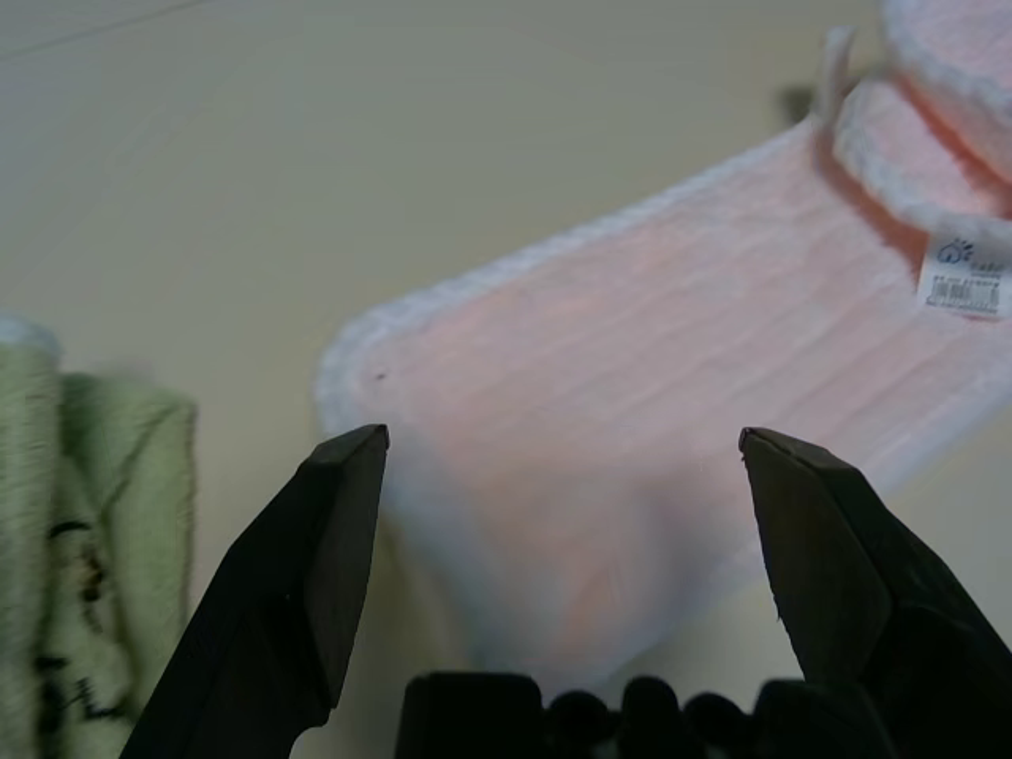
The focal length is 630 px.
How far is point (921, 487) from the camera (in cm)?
19.9
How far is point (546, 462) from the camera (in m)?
0.202
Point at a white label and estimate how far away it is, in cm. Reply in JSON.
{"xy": [960, 283], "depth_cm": 19.8}
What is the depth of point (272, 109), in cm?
29.0
